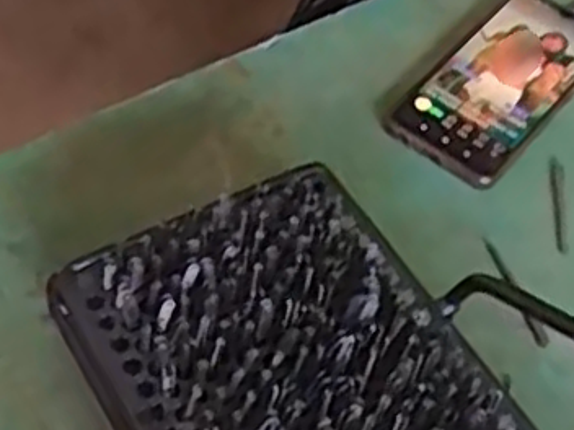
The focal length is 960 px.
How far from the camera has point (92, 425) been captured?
17.46 inches

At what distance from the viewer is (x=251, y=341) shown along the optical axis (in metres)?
0.39

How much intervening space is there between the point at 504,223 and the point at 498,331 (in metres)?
0.07

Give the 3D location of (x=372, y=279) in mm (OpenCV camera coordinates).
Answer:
(37, 28, 417)

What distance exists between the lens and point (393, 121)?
585 mm

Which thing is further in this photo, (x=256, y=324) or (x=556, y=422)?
(x=556, y=422)

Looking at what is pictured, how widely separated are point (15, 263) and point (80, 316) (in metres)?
0.10

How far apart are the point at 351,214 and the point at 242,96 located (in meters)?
0.17

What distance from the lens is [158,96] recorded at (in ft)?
1.88

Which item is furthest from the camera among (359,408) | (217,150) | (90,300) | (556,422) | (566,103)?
(566,103)

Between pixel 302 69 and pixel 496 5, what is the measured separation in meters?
0.15

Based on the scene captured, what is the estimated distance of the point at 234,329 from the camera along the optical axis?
39.2 centimetres

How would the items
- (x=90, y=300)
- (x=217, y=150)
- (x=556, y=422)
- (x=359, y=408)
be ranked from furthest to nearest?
(x=217, y=150) → (x=556, y=422) → (x=90, y=300) → (x=359, y=408)

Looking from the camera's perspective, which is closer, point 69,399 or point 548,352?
point 69,399

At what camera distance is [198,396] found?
38.1cm

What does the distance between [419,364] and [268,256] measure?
0.259ft

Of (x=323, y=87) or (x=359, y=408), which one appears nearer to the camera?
(x=359, y=408)

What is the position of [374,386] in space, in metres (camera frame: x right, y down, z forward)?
(0.034, 0.068, 0.380)

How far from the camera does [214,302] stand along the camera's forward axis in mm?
398

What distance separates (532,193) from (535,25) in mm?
138

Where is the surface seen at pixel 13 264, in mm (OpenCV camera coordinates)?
(-143, 26, 498)

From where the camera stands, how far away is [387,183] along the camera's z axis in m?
0.57

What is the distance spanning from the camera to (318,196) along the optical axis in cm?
44.2
